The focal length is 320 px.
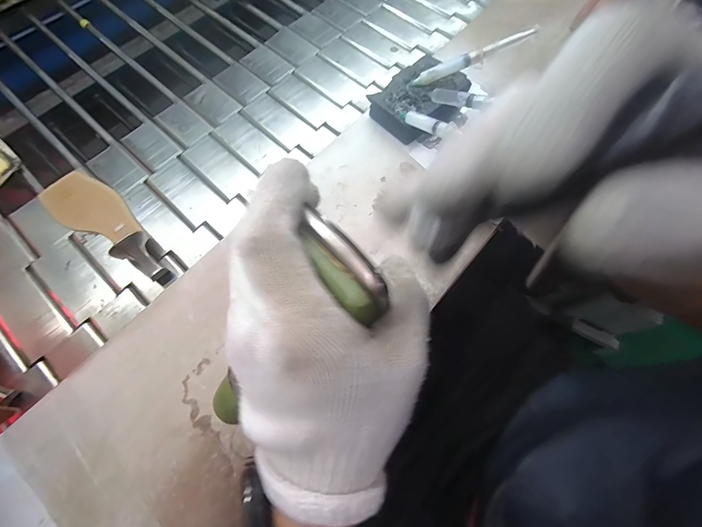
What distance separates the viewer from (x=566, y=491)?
0.917 ft

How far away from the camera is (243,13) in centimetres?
64.4

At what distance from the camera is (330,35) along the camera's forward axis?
0.626 m

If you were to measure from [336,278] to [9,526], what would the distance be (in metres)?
0.408

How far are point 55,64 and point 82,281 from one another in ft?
1.776

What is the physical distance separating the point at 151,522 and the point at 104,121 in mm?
924

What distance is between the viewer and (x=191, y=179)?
0.497 meters

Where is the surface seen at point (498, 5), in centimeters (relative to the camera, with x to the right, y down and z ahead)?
(27.1, -47.1, 58.5)

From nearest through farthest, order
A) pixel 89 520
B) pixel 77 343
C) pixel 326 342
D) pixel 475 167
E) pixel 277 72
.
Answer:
pixel 475 167
pixel 326 342
pixel 89 520
pixel 77 343
pixel 277 72

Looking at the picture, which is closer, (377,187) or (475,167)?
(475,167)

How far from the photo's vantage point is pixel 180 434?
322 millimetres

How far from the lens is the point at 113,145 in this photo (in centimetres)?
52.2

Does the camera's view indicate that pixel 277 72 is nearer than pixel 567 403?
No

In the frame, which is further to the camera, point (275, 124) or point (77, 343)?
point (275, 124)

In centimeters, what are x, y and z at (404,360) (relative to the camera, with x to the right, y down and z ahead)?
(2.5, 4.5, 15.0)

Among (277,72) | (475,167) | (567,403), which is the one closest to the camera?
(475,167)

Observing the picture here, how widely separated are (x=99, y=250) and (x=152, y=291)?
0.349ft

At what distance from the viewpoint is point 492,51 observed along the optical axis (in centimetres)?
41.8

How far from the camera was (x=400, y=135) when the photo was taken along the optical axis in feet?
1.515

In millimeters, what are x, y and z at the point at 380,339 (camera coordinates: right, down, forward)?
(14, 35, 148)

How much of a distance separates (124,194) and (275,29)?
0.443 m

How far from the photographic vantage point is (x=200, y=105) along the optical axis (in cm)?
55.4

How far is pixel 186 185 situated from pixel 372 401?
18.72 inches
